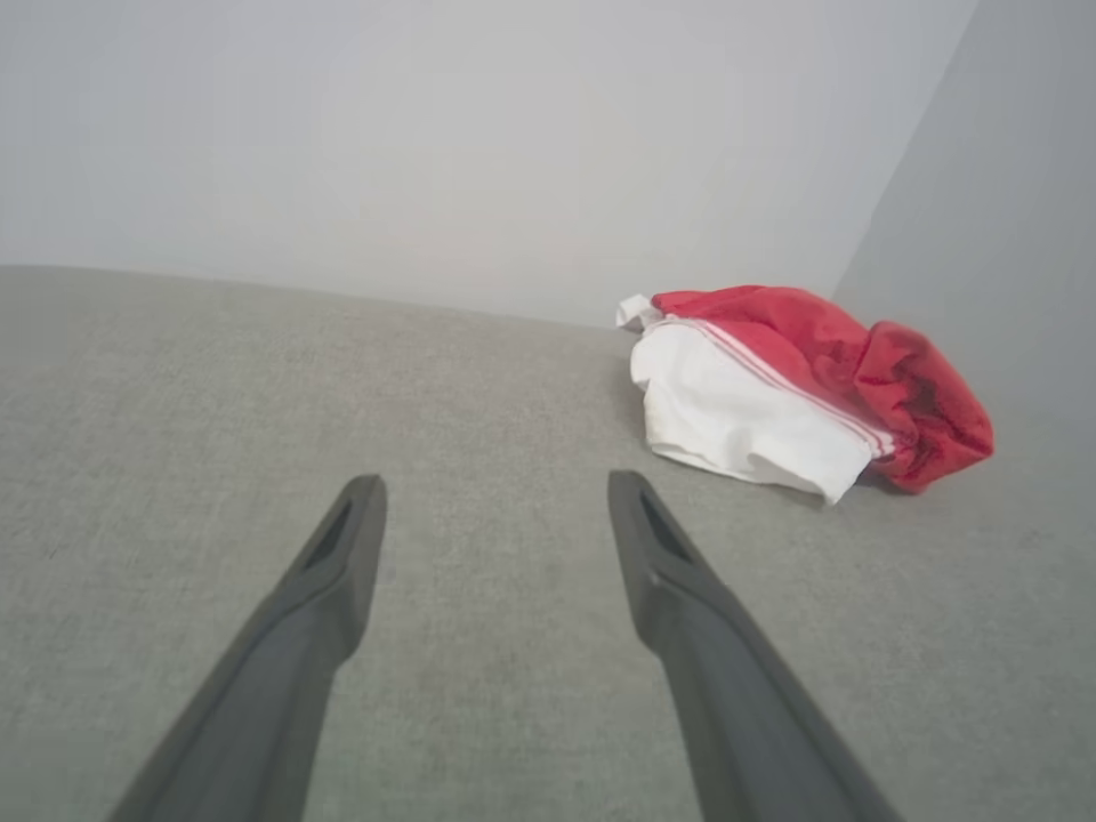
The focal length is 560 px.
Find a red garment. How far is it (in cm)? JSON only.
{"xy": [878, 372], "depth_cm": 29.3}
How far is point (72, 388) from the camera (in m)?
0.28
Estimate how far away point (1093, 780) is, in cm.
19.6
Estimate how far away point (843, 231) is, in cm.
67.0
